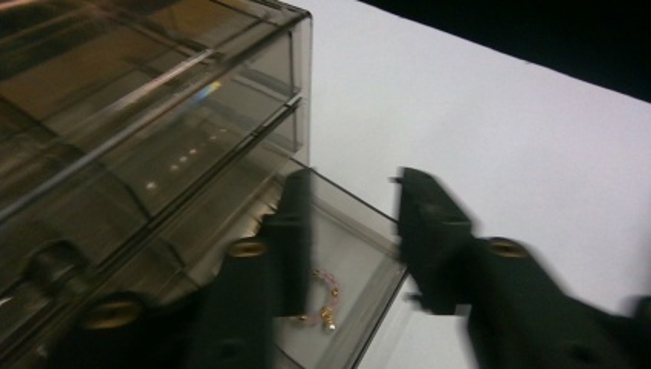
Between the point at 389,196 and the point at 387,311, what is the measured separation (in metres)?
0.07

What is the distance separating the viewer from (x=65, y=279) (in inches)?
2.83

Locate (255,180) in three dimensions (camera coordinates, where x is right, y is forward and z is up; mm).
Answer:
(-29, 141, 1)

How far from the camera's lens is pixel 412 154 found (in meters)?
0.22

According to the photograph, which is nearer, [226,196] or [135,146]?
[135,146]

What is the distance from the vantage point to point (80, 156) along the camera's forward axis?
0.07 metres

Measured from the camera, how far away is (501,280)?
0.203 feet

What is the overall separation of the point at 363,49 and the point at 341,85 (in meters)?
0.06

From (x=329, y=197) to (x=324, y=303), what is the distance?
2.18 inches

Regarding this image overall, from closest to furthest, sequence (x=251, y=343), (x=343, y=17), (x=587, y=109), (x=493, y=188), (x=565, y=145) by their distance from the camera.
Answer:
1. (x=251, y=343)
2. (x=493, y=188)
3. (x=565, y=145)
4. (x=587, y=109)
5. (x=343, y=17)

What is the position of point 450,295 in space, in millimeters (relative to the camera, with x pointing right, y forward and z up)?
(28, 74, -25)

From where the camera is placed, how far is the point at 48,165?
0.07 meters

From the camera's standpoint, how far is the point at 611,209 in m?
0.20

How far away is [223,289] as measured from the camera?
6.3 cm

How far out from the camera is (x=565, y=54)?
339 mm

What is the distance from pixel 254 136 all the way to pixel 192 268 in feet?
0.18

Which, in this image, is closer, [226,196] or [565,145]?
[226,196]
